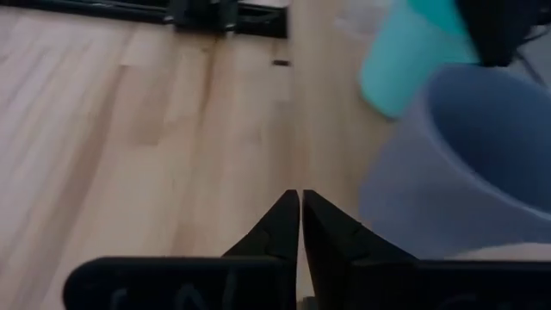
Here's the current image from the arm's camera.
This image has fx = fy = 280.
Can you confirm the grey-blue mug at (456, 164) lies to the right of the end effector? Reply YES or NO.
YES
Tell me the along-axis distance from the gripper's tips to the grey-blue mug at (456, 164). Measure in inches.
0.8
